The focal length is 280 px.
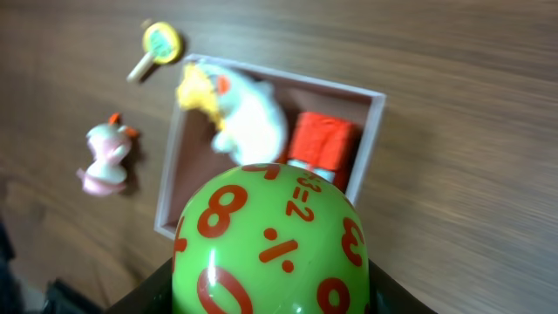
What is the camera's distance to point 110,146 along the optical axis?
0.405 metres

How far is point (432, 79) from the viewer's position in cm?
28.6

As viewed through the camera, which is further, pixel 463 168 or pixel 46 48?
pixel 46 48

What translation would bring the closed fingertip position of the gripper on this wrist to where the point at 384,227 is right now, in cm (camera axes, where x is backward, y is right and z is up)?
(-21.7, 11.9, -4.4)

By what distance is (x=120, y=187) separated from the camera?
0.429 meters

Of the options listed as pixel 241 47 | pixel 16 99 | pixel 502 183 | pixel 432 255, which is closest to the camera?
pixel 502 183

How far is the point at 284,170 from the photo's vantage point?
3.21 inches

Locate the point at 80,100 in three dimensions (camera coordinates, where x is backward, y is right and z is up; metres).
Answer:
(-0.475, -0.332, 0.094)

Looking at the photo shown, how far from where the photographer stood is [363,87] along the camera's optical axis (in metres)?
0.311

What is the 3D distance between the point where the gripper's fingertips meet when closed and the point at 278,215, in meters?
0.034

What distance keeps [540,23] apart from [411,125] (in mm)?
136

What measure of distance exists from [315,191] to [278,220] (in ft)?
0.048

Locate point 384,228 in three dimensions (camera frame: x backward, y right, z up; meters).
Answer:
(-0.312, 0.119, -0.080)

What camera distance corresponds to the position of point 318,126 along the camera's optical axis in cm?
26.0

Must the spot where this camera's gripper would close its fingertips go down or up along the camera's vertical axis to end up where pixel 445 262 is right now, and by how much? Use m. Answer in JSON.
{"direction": "down", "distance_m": 0.075}

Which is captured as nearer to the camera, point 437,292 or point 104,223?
point 437,292

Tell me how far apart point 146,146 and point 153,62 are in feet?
0.405

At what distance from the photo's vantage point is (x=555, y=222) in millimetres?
257

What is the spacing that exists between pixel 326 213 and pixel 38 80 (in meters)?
0.646

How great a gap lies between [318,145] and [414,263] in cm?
17.2

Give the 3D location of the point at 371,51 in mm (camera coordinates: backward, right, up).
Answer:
(-305, 103, 113)

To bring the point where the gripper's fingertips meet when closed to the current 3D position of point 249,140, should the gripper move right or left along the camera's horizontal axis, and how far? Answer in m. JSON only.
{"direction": "left", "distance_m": 0.026}

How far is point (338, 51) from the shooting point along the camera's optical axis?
0.318 m

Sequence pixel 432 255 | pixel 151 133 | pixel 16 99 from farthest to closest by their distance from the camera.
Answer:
1. pixel 16 99
2. pixel 151 133
3. pixel 432 255

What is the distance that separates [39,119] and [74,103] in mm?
102

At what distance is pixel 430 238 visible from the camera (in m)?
0.295
